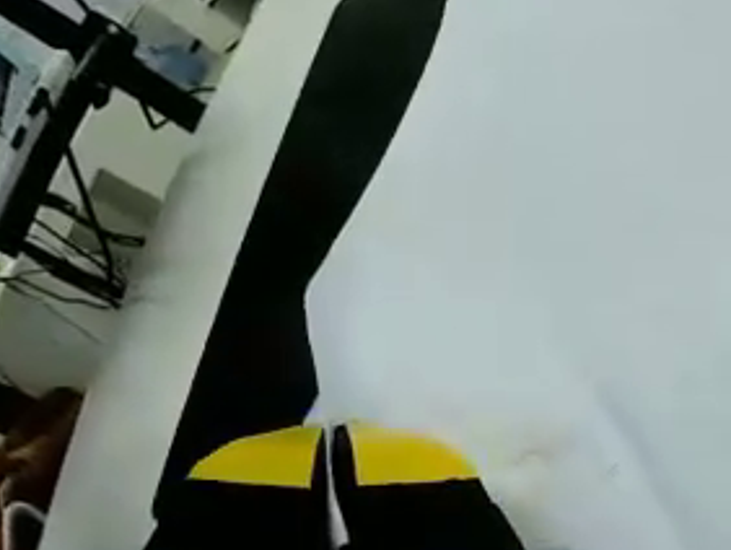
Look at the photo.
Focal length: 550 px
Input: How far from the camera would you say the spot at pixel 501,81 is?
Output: 17.2 cm.
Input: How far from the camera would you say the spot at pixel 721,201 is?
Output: 9.7 cm.
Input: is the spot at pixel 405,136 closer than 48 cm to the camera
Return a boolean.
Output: True
